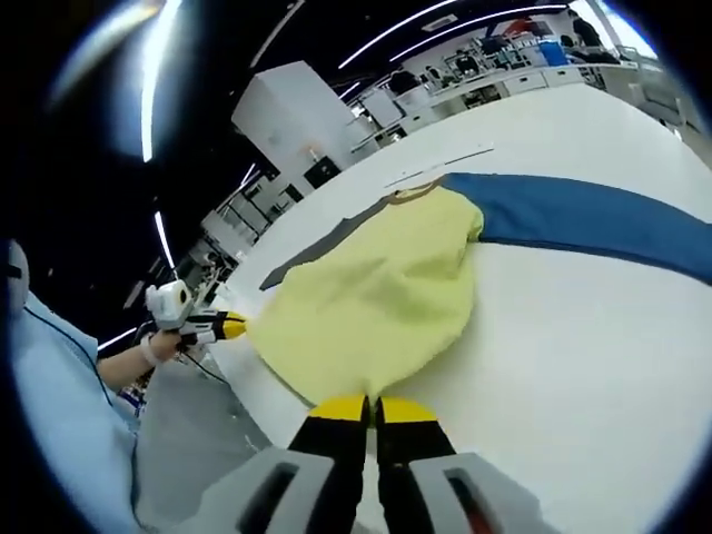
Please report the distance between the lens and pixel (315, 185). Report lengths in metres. It's about 2.742 metres away.
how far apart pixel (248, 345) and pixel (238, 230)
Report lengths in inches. My estimate is 240.2 inches.
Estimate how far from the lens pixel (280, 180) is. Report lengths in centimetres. 315.6 centimetres or so.
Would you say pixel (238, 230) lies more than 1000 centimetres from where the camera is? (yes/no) no
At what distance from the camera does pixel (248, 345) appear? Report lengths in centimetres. Its depth is about 43.5 centimetres.
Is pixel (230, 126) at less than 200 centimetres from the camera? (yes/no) no
